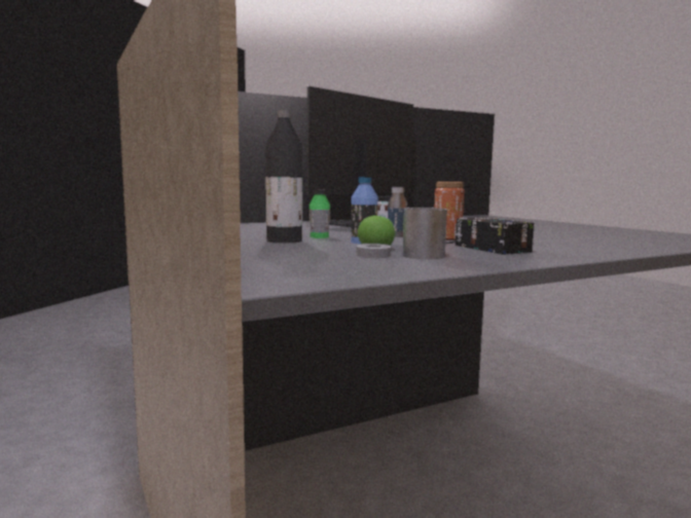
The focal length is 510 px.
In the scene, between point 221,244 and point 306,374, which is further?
point 306,374

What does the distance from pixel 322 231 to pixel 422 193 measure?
0.854 metres

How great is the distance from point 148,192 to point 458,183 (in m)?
0.741

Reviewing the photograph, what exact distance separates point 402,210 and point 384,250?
0.371 metres

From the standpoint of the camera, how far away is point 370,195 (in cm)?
120.9

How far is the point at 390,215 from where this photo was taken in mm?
1366

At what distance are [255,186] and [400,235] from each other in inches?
23.68

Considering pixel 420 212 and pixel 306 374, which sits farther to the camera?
pixel 306 374

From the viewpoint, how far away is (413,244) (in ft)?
3.292

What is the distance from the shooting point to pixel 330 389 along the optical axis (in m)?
1.988

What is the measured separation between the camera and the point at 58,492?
157.0cm

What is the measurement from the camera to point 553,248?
119.5cm

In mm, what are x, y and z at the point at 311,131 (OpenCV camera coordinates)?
(-102, -378, 1509)

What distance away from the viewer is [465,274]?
0.847 metres

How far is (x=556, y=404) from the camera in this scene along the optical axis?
230.5 centimetres

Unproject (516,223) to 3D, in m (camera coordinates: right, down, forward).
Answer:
(0.356, -0.074, 1.083)

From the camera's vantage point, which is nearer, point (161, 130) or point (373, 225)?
point (161, 130)
